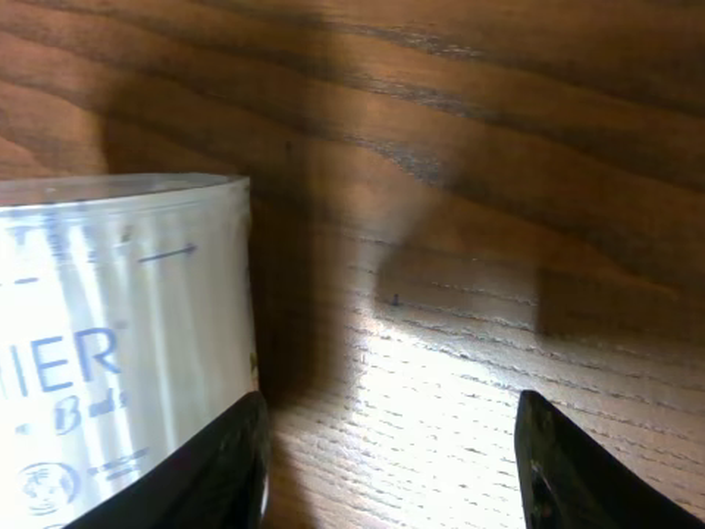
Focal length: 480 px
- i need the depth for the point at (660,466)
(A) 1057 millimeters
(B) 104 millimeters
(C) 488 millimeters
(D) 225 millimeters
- B
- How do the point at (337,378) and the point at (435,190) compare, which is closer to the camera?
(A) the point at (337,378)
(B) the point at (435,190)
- B
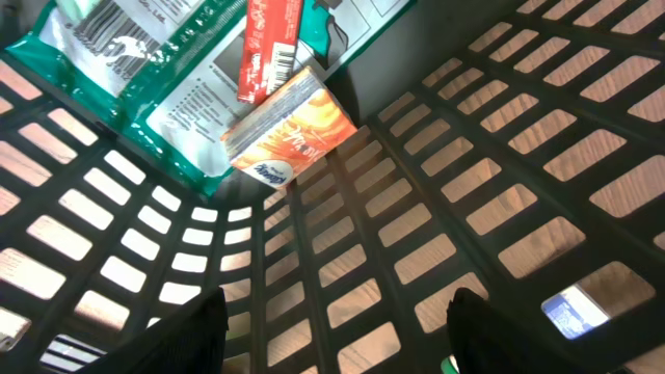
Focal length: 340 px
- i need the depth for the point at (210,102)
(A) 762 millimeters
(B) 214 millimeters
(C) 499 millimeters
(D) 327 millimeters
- B
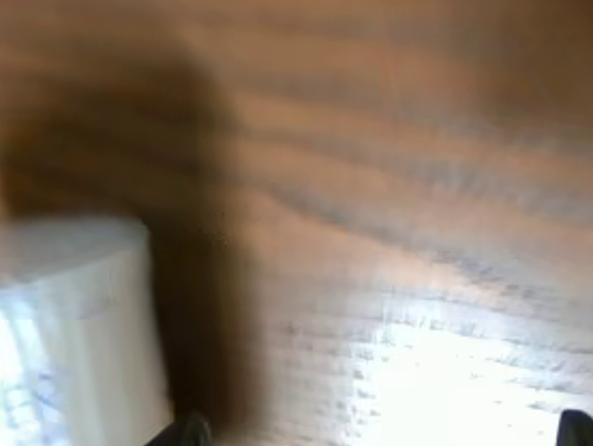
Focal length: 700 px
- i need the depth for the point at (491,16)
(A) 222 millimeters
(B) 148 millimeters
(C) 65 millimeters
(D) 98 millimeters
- B
